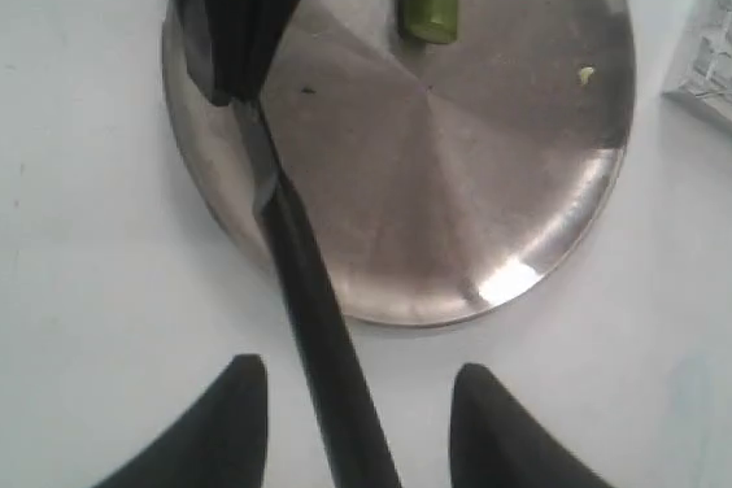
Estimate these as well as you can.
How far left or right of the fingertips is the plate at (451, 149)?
4.4 centimetres to the right, approximately.
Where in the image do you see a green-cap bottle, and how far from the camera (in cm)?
I can't find the green-cap bottle in this picture.
